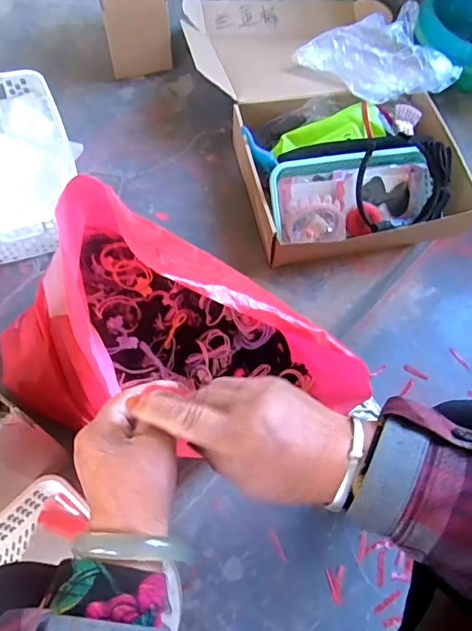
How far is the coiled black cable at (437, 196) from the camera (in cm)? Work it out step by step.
Opposite edges: (355, 186), (450, 186)
Actual size ≈ 14.1 cm
Apparent size = 450 − 355 = 95 px
Focal length ≈ 500 px
Distance from the camera = focal length × actual size ÷ apparent size = 500 × 14.1 ÷ 95 = 74.2 cm
